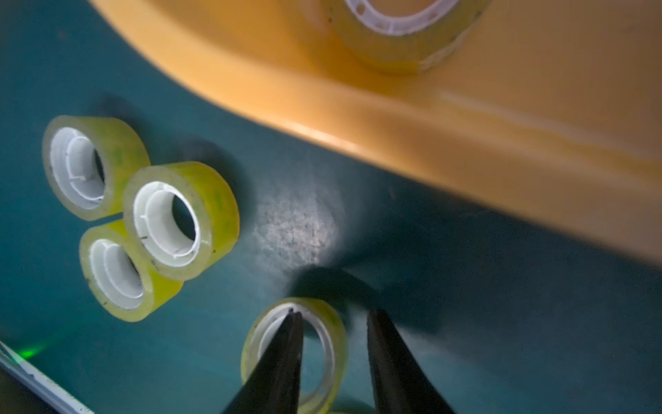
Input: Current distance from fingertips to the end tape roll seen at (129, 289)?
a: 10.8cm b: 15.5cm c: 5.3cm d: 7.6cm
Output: a
